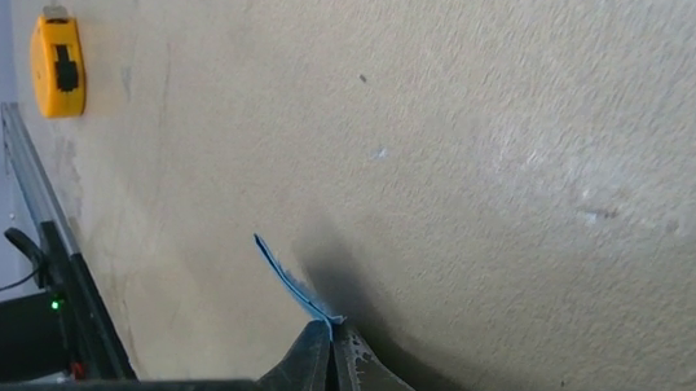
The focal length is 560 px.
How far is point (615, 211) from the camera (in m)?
0.09
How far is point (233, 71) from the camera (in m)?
0.18
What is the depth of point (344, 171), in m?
0.14
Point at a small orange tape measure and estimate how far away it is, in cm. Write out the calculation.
Pixel: (56, 44)
Endpoints: (50, 7), (63, 117)
Size in pixels = √((63 - 50)² + (117 - 7)²) = 111 px
Physical size ≈ 6.5 cm
Depth = focal length × physical size / size in pixels = 560 × 6.5 / 111 = 32.8 cm
